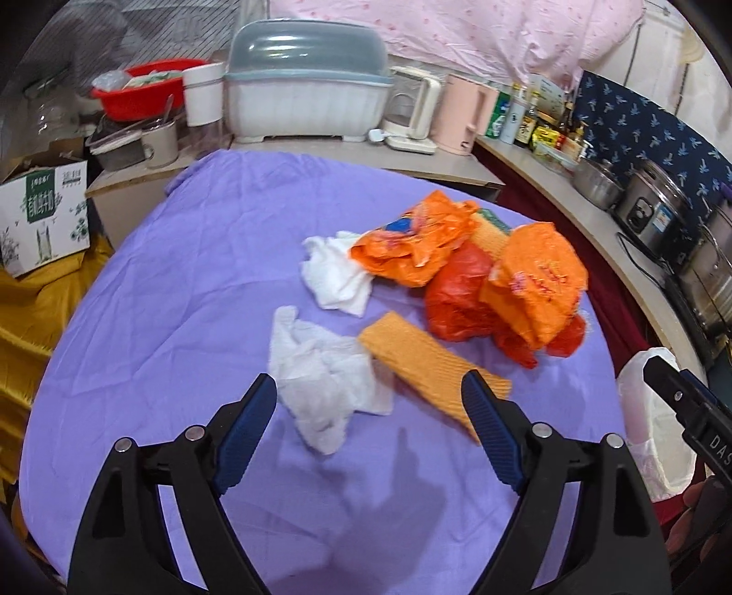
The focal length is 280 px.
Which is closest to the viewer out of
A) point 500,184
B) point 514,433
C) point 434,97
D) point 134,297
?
point 514,433

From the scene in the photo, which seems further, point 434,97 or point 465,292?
point 434,97

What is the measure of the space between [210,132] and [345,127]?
31.1 centimetres

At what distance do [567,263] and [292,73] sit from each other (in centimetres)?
58.1

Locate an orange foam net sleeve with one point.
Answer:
[426, 366]

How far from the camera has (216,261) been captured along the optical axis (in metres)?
0.258

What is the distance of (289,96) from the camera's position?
1.542 feet

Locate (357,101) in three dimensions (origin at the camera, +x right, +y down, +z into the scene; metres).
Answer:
(-0.021, -0.441, 0.524)

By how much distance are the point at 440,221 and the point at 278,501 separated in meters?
0.282

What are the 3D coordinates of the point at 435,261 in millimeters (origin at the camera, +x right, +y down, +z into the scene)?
(58, -30, 230)

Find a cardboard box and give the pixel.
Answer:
[41, 215]

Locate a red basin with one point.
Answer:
(144, 91)

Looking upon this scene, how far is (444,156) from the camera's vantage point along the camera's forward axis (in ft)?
2.265

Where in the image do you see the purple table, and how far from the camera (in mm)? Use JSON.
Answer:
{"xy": [160, 321], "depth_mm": 204}

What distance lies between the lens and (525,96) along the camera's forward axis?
780 mm

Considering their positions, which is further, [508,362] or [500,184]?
[500,184]

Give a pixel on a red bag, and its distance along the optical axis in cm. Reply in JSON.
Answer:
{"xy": [458, 298], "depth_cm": 23.0}

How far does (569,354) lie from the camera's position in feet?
0.648

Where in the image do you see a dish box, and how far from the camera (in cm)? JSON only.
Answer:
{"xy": [307, 87], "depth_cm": 46.4}

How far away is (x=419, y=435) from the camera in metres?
0.192

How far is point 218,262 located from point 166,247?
7.8 centimetres

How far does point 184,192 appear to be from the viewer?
0.326m

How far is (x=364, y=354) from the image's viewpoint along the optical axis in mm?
203
